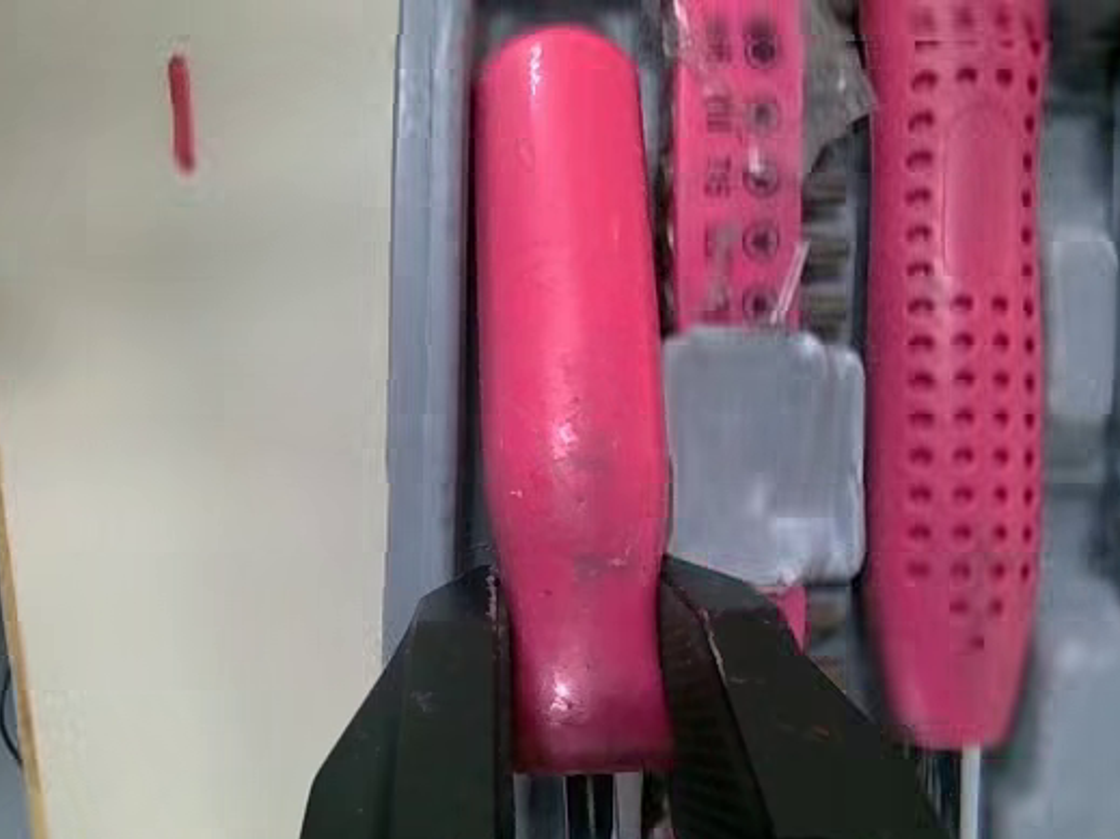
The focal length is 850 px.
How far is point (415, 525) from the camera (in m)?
0.107
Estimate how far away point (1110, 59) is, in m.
0.112
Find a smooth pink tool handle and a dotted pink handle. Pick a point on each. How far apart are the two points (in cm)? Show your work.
Smooth pink tool handle: at (560, 432), depth ≈ 9.2 cm
Dotted pink handle: at (948, 326), depth ≈ 10.6 cm
Gap across the image ≈ 5.2 cm
Depth gap = 10.6 − 9.2 = 1.4 cm
Distance = √(gap across the image² + depth gap²) = √(5.2² + 1.4²) = 5.4 cm
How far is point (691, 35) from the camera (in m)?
0.104
